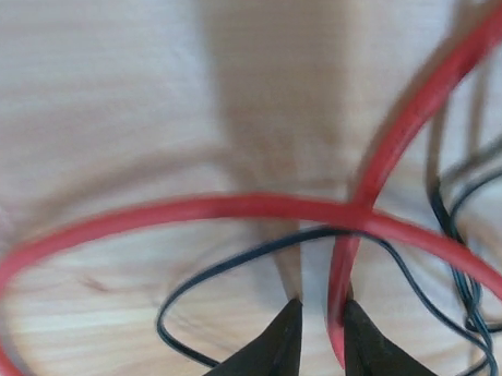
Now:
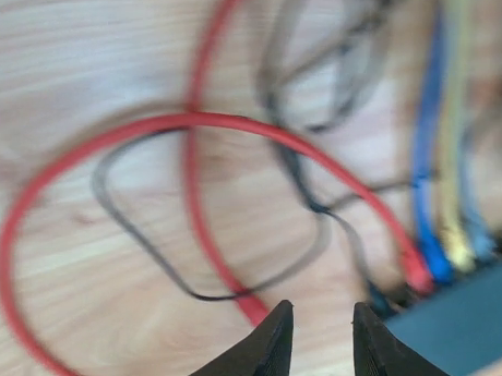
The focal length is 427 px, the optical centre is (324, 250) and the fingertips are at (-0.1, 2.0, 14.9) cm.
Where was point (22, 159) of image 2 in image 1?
[3, 210]
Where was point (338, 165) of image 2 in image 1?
out of view
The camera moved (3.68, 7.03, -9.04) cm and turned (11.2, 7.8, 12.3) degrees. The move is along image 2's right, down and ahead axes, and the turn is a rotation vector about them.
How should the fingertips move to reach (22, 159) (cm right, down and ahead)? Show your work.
Same point in image 1: (3, 210)
Lens distortion: small
With the camera's turn undone = (3, 210) rotated by (-11.2, -7.8, -12.3) degrees = (-98, 380)
Shift in y = 380 - 159 = 221 px
Pixels from centre = 380 - 250 = 130 px
Depth = (focal length * move down - pixels from centre * move ahead) / shift = (427 * 7.03 - 130 * (-9.04)) / 221 = (3001.81 - (-1175.2)) / 221 = 4177.01 / 221 = 18.9 cm
Right of the camera: about -13.6 cm
Down from the camera: about -4.1 cm
Offset = (right, down, depth) - fingertips = (-13.6, -4.1, 18.9) - (-0.1, 2.0, 14.9) = (-13.5, -6.1, 4.0) cm
Would closing now pinch that exact spot? no
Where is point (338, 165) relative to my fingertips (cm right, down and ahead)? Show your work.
Same point in image 1: out of view, so can't triangulate
Depth: about 22.3 cm
Right of the camera = (x - centre x) * depth / focal length = (338 - 324) * 22.3 / 427 = 0.7 cm
Down from the camera = (y - centre y) * depth / focal length = (165 - 250) * 22.3 / 427 = -4.4 cm
Offset = (right, down, depth) - fingertips = (0.7, -4.4, 22.3) - (-0.1, 2.0, 14.9) = (0.8, -6.4, 7.4) cm
Would closing now pinch that exact spot? no
